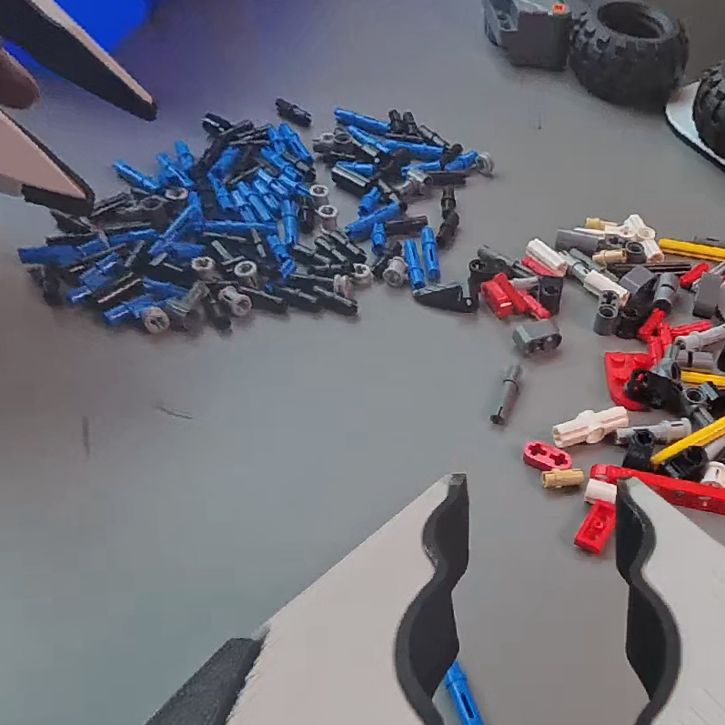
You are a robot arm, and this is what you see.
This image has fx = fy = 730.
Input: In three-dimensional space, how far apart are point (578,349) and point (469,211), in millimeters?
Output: 83 millimeters.
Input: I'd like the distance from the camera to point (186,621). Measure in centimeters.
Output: 19 centimeters.
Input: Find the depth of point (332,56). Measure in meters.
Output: 0.40 meters.
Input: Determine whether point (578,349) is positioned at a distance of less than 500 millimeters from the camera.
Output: Yes.
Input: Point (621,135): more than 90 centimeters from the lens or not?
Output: No.
